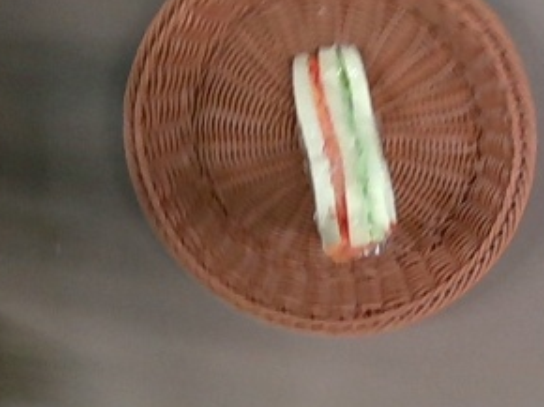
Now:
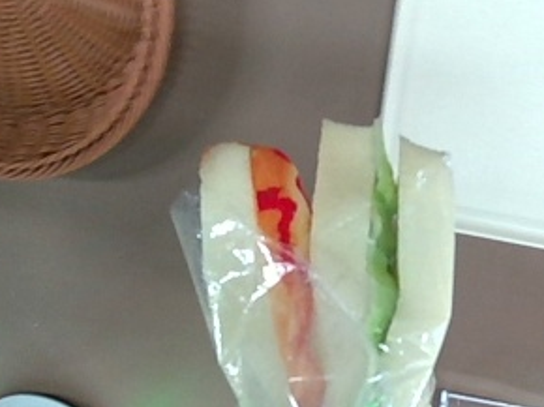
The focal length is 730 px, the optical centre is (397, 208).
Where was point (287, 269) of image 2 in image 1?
out of view
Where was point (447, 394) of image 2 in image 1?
out of view
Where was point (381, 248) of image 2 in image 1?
out of view
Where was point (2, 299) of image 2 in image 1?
out of view
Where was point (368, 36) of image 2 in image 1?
out of view
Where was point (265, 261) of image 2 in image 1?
out of view
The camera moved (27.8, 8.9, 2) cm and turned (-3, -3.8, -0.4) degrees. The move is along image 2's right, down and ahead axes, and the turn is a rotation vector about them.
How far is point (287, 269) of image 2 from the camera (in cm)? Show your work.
Match in image 1: out of view, so can't triangulate
Depth by eye ≈ 14.7 cm
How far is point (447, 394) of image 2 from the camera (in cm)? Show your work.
Match in image 1: out of view, so can't triangulate
Depth by eye ≈ 63.2 cm
